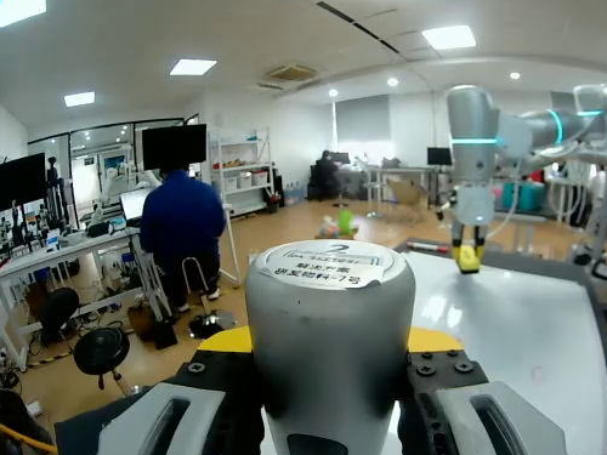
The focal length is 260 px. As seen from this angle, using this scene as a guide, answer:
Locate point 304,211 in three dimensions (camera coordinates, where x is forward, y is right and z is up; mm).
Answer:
(4958, 11, 302)

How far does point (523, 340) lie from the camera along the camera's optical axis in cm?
30.1

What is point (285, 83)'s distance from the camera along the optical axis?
4.428 m

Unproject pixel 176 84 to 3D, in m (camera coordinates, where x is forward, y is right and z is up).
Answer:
(3.587, -2.299, 2.430)

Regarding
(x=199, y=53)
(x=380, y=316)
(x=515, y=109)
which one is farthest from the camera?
(x=515, y=109)

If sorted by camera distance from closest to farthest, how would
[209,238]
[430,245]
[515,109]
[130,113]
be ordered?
[430,245], [209,238], [515,109], [130,113]

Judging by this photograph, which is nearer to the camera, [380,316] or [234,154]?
[380,316]

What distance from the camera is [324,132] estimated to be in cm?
590.7

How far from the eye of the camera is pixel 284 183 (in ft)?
18.421

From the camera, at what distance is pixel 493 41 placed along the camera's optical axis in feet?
6.323

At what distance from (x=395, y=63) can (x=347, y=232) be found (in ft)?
9.467

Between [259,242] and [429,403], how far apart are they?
3.477 metres

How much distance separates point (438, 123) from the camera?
433.2 cm

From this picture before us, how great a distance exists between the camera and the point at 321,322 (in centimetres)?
6.4

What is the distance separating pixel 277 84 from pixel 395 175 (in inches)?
118.95

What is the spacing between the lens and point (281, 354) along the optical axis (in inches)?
2.77

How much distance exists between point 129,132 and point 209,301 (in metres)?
4.591

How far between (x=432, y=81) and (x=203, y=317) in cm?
504.1

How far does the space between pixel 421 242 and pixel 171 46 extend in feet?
11.004

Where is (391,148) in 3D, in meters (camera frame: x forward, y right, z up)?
(5.099, 1.861, 1.697)

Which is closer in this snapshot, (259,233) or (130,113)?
(259,233)

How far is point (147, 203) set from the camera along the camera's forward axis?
1.216 metres

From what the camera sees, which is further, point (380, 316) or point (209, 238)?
point (209, 238)
